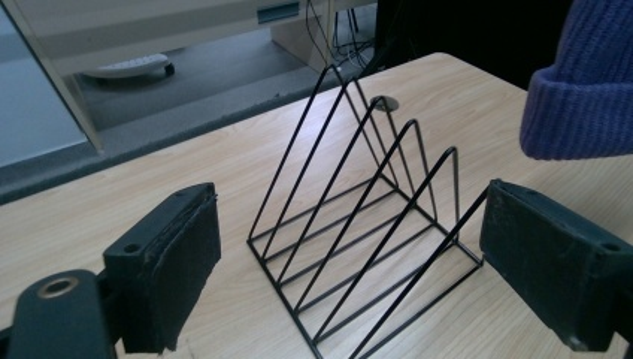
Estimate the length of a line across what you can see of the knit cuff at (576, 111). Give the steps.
Real span ~ 5.5 cm
Edges: (576, 84), (576, 157)
Apparent span = 157 - 84 = 73 px
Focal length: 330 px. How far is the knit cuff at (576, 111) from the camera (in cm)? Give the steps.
Distance = focal length * real span / apparent span = 330 * 5.5 / 73 = 24.9 cm
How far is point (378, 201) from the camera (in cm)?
39.1
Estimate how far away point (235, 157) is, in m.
0.441
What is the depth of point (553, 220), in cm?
7.1
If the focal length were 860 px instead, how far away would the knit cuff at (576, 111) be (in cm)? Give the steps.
Distance = focal length * real span / apparent span = 860 * 5.5 / 73 = 64.8 cm
